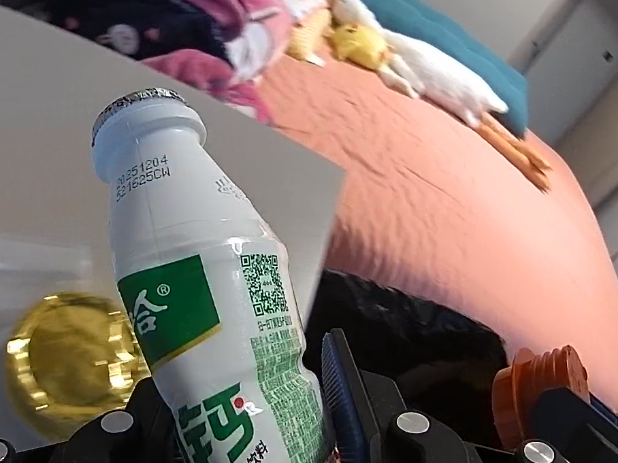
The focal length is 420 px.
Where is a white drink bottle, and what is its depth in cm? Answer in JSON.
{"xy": [199, 266], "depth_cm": 7.7}
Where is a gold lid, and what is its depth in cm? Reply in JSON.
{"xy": [75, 364], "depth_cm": 16.6}
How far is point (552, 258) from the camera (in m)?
1.09
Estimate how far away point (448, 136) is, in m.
1.25
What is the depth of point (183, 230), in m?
0.08
